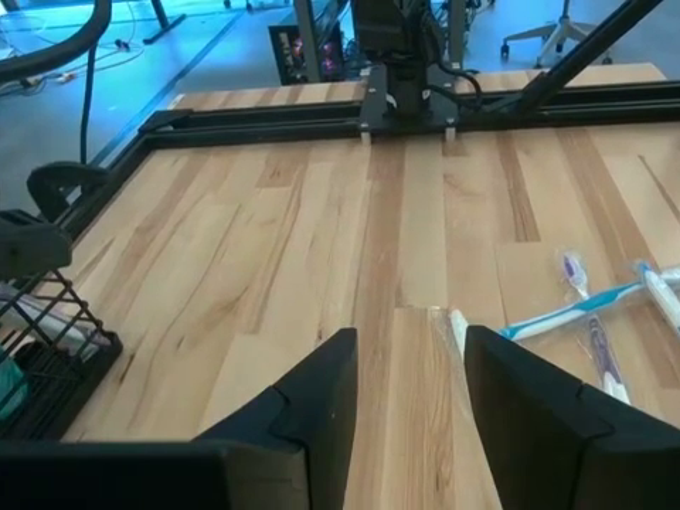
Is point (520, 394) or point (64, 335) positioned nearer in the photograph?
point (520, 394)

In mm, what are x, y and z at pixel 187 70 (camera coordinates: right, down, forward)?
(-1036, -1266, 3225)

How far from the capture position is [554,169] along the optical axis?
0.488 m

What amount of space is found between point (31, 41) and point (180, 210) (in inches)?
171.93

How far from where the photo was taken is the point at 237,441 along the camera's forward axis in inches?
2.27

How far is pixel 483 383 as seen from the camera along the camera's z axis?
0.297 ft

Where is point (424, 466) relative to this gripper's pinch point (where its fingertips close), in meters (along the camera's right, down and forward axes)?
(0.034, 0.112, 0.172)

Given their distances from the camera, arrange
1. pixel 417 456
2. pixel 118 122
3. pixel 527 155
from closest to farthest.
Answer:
pixel 417 456 → pixel 527 155 → pixel 118 122

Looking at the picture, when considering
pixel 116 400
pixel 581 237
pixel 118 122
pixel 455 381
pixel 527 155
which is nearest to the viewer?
pixel 455 381

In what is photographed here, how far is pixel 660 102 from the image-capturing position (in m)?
0.534

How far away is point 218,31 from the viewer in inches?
151.63

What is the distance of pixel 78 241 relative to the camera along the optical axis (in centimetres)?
52.1

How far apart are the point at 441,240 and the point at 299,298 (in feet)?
0.471

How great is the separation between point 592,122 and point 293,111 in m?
0.392

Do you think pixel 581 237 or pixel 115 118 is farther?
pixel 115 118

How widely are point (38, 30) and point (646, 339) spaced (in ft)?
16.556

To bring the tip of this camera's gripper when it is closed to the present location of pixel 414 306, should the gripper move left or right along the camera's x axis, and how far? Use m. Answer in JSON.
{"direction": "right", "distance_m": 0.044}

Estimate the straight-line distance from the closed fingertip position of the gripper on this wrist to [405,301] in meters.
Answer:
0.278

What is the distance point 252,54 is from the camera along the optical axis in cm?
329.6

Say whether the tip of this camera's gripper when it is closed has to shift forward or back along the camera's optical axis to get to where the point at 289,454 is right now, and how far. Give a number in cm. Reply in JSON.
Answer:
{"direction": "back", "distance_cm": 5.9}

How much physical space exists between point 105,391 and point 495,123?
1.652ft

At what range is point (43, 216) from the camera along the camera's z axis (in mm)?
590

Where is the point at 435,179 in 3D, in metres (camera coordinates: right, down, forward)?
(0.108, -0.085, 0.508)

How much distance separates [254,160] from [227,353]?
0.982 feet

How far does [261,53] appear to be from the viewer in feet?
10.733

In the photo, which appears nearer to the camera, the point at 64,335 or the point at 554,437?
the point at 554,437

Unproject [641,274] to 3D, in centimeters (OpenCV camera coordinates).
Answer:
(23.3, 1.5, 33.6)
